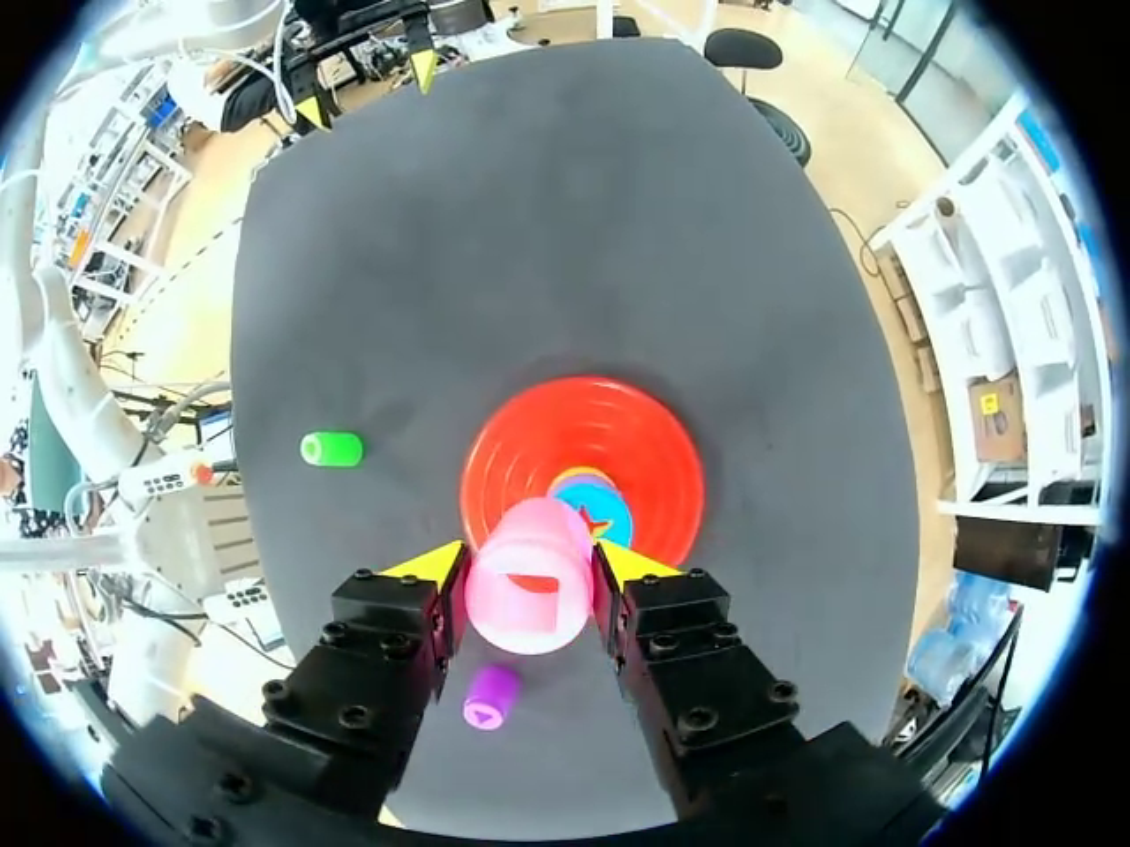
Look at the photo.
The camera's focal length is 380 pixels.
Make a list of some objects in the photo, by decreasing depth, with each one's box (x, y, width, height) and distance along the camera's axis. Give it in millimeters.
- green plastic cylinder: [300, 431, 64, 37]; 249 mm
- red plate: [461, 376, 243, 190]; 244 mm
- purple plastic cylinder: [463, 665, 58, 66]; 220 mm

